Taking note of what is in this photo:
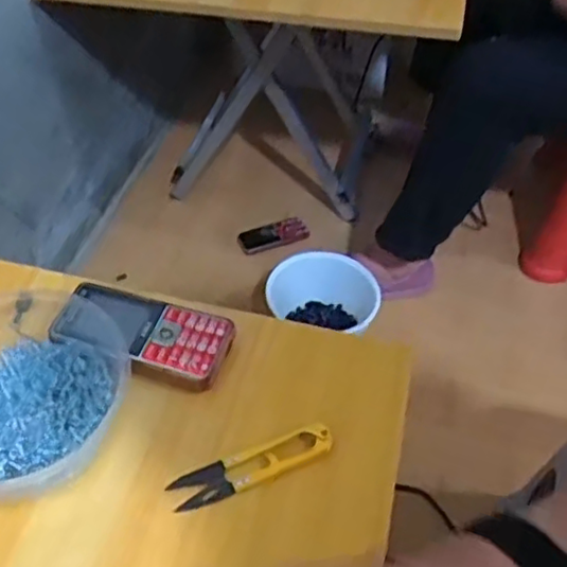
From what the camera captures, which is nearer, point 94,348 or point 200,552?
point 200,552

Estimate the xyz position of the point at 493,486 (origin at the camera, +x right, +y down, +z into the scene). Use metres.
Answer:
(0.276, 0.268, 0.990)

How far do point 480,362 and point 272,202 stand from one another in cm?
49.4

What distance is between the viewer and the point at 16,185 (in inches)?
41.33

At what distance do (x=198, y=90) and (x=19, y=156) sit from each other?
0.839 metres

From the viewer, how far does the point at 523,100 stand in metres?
1.061

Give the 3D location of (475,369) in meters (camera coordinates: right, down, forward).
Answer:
(0.332, 0.148, 1.283)

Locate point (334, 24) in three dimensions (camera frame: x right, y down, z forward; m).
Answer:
(0.067, -0.340, 0.911)

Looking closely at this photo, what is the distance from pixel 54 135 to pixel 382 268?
605mm

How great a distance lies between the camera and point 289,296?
47.69 inches

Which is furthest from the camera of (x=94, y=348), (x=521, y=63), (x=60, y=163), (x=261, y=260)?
(x=261, y=260)

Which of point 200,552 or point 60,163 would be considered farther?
point 60,163

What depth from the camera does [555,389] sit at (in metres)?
1.296

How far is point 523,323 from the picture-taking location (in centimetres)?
130.3

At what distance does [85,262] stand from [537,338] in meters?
0.812

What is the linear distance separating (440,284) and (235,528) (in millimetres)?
898

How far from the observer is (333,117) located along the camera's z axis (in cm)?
140.4

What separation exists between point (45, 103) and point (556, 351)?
97.6 cm

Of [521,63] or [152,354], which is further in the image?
[521,63]

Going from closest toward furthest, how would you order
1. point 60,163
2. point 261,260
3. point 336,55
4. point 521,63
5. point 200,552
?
point 200,552
point 521,63
point 60,163
point 261,260
point 336,55

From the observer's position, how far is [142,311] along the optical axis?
51.5 cm

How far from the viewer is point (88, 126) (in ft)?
4.066

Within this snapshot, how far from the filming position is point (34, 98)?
105.5 cm
